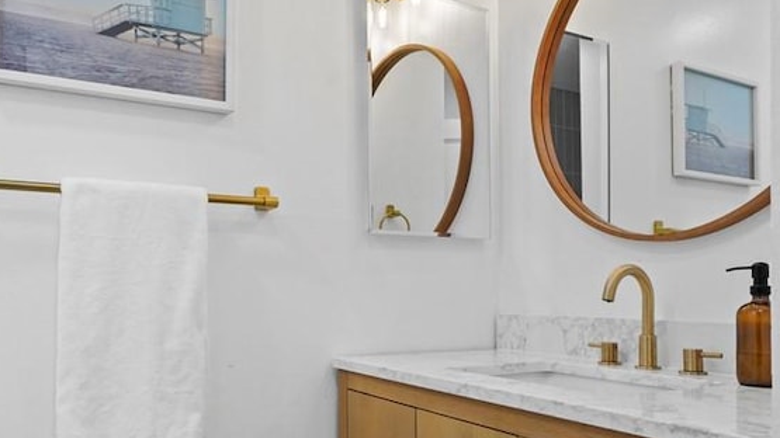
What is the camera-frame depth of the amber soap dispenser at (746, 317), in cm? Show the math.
Edge pixels: (748, 264), (753, 387)
Physical span across the line of sight ≈ 22.2 cm
Span in the image = √((753 - 748)² + (387 - 264)²) = 123 px
Focal length ≈ 720 px
Depth = focal length · physical span / span in the image = 720 · 22.2 / 123 = 130.0 cm
